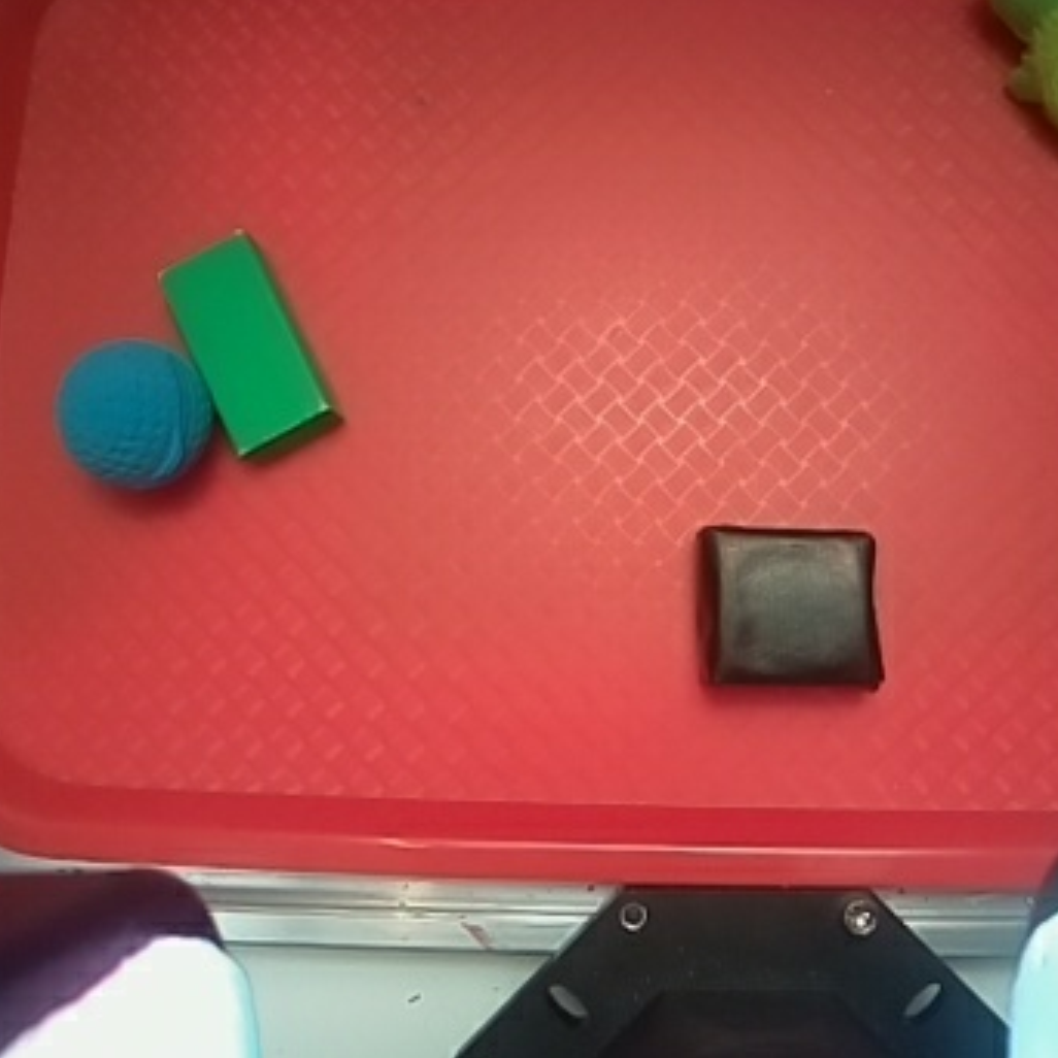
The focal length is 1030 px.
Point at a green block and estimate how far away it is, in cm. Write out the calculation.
Pixel: (249, 348)
Opposite edges: (198, 369), (296, 323)
Span in pixels = sqrt((296 - 198)^2 + (369 - 323)^2) = 108 px
Physical span: about 3.2 cm
Depth = focal length * physical span / span in pixels = 1030 * 3.2 / 108 = 30.5 cm
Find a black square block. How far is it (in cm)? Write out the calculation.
Pixel: (790, 604)
Opposite edges: (700, 607), (873, 607)
Span in pixels = 873 - 700 = 173 px
Physical span: about 4.9 cm
Depth = focal length * physical span / span in pixels = 1030 * 4.9 / 173 = 29.2 cm
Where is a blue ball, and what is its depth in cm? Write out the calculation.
Pixel: (137, 412)
Opposite edges: (57, 416), (211, 416)
Span in pixels = 211 - 57 = 154 px
Physical span: about 4.3 cm
Depth = focal length * physical span / span in pixels = 1030 * 4.3 / 154 = 28.8 cm
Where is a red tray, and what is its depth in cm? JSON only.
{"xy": [586, 88], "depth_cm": 31.8}
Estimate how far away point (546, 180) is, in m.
0.315
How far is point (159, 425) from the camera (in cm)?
28.9
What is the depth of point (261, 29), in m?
0.322
